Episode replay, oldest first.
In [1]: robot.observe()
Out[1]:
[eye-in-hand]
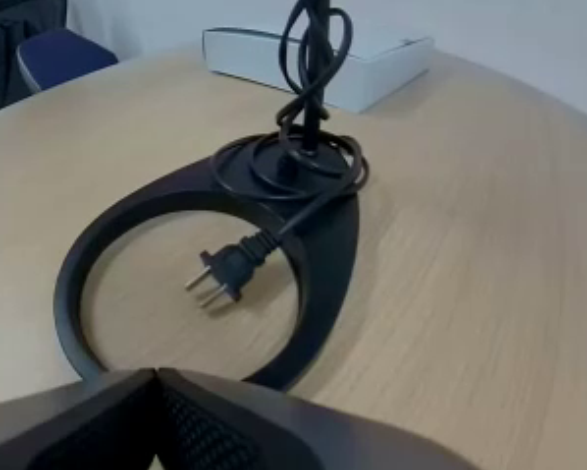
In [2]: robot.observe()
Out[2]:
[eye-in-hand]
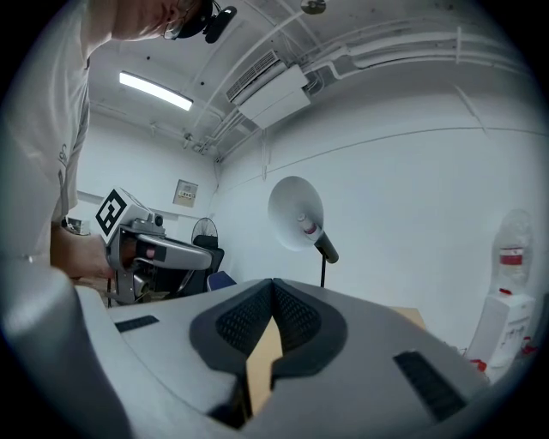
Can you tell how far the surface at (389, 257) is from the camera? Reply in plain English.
I'd estimate 73.7 cm.
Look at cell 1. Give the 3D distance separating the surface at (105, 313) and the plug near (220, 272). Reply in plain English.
Around 6.6 cm, point to point.
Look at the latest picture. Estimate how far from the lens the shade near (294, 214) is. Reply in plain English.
Maybe 30.4 cm.
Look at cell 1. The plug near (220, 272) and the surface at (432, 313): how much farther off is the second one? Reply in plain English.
The gap is 2.6 cm.
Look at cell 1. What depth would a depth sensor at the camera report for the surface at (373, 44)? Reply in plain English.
Somewhere near 35.5 cm.
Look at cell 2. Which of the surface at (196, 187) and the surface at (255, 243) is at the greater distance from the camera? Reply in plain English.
The surface at (196, 187), I'd say.
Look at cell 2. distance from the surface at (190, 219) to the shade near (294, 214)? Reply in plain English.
About 298.0 cm apart.
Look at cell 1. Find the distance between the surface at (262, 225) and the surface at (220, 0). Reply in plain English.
Roughly 110.2 cm in a straight line.
